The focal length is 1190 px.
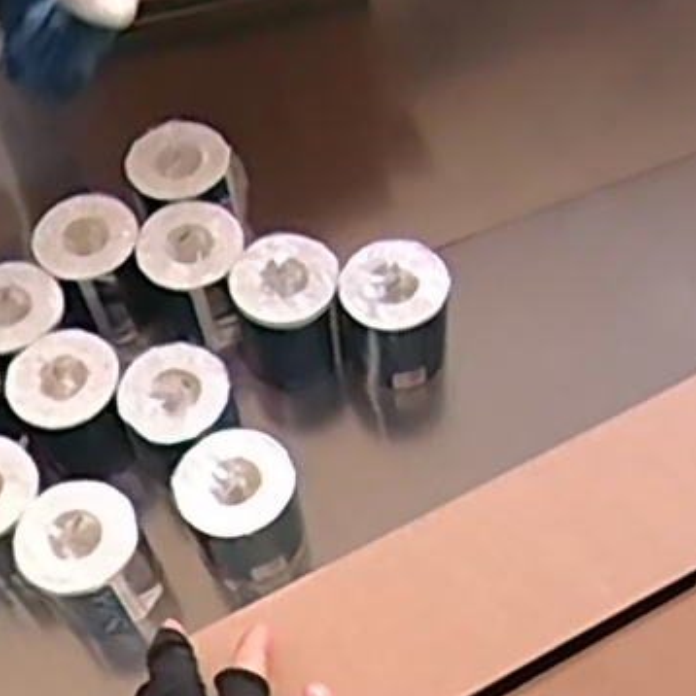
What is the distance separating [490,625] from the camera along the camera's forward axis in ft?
1.765

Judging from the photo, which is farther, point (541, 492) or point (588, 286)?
point (588, 286)

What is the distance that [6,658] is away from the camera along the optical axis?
1152 mm

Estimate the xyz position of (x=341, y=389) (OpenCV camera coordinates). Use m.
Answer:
(-0.006, 0.043, 1.183)

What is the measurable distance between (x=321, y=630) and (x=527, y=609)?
0.319 feet

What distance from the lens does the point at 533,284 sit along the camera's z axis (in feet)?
5.111

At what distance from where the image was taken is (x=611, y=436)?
0.597 meters

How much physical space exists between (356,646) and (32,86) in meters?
0.754

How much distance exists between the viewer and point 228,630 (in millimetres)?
543

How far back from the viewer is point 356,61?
5.637 feet

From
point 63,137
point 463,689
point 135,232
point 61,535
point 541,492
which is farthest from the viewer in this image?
point 63,137

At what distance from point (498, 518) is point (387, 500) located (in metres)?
0.705

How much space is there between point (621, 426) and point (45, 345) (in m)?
0.633

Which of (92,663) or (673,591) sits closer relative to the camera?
(673,591)

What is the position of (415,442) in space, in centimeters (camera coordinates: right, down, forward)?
(7.2, 10.1, 125.5)

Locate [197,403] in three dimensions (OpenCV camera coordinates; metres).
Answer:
(-0.129, 0.049, 1.029)

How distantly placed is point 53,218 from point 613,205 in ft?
2.172

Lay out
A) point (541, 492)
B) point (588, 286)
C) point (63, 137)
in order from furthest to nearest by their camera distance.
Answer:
point (63, 137)
point (588, 286)
point (541, 492)

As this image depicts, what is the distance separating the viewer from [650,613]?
1.770ft

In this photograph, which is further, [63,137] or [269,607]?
[63,137]

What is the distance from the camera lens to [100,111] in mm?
1788

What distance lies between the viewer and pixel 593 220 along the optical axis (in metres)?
1.466

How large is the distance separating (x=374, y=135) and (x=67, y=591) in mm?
1077
